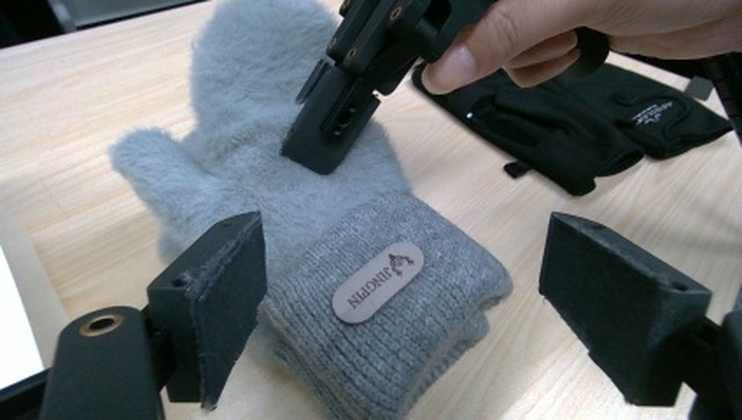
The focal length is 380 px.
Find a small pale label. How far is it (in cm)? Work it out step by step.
Position in the image: (366, 291)
Edges: (338, 317), (415, 246)
Span in pixels = √((415 - 338)² + (317 - 246)²) = 105 px
True span ≈ 4.0 cm
Distance from the camera = focal length · true span / span in pixels = 380 · 4.0 / 105 = 14.5 cm
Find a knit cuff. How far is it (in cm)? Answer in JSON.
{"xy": [370, 363], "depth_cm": 12.0}
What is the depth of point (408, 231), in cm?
15.1
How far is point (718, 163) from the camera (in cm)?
30.4
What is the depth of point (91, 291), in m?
0.21
